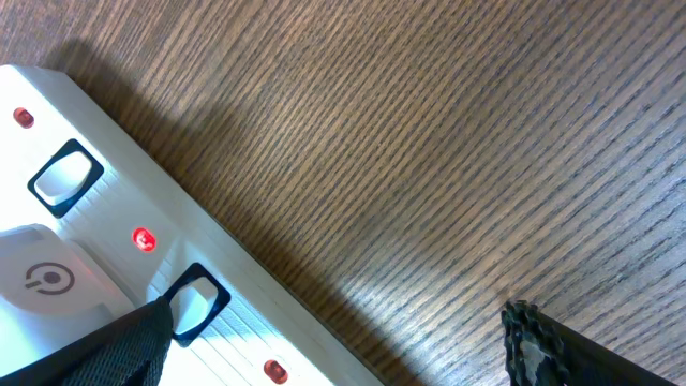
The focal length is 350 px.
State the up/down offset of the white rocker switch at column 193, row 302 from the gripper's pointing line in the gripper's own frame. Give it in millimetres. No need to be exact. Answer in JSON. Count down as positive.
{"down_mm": -2}
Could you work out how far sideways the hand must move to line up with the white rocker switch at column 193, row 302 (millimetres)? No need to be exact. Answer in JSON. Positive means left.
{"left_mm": 41}
